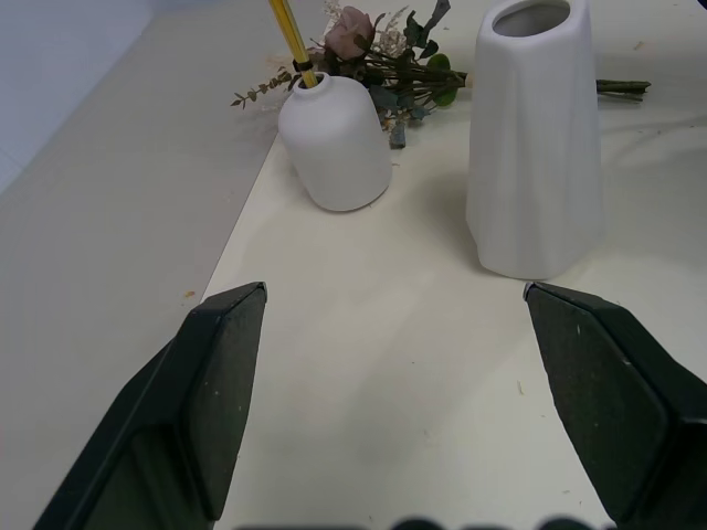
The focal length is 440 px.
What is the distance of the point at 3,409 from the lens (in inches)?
14.29

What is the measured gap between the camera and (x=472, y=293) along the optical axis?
0.288 m

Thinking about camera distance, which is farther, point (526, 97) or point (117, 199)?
point (117, 199)

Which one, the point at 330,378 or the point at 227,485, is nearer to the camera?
the point at 227,485

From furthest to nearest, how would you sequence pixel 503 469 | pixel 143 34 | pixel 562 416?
pixel 143 34, pixel 503 469, pixel 562 416

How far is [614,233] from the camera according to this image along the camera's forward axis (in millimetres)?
279

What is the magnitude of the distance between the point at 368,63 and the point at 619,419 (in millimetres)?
384

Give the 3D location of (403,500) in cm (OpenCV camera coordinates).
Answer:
(2.6, 12.5, 23.0)

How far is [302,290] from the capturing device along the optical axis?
1.102 ft

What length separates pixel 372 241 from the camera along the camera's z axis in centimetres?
34.1

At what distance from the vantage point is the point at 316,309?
0.321 meters

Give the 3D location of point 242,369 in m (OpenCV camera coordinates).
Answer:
(-0.022, 0.020, 0.085)

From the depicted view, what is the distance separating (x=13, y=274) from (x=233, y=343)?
53.6 cm

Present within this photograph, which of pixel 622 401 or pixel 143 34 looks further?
pixel 143 34

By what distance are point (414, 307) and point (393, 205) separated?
0.323 ft

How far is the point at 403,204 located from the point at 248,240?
0.465 feet

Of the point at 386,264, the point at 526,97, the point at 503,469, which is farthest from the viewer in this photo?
the point at 386,264

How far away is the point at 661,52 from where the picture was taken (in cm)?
36.3

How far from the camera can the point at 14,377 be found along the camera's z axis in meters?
0.381

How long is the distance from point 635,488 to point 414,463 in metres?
0.189

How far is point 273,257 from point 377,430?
0.172m

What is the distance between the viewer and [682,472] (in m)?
0.060

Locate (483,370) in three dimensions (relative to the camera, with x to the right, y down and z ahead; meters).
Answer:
(0.075, 0.062, 0.257)
